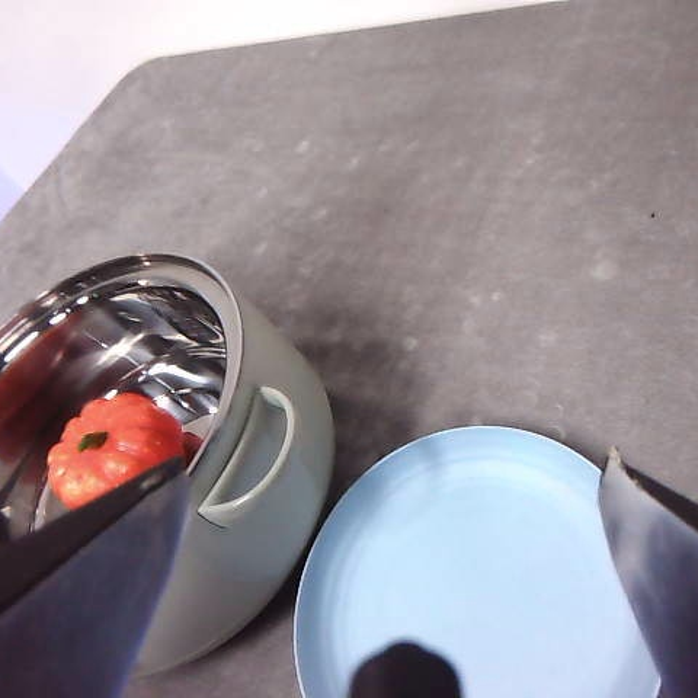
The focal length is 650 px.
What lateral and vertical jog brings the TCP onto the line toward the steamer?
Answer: Left by 82 millimetres, down by 111 millimetres.
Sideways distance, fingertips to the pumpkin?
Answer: Left by 167 millimetres.
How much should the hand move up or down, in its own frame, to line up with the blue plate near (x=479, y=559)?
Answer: Down by 179 millimetres.
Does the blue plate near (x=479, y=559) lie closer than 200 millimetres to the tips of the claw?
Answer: No.
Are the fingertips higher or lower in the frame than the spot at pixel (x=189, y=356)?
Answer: Lower.
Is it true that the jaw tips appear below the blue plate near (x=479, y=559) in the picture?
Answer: No.
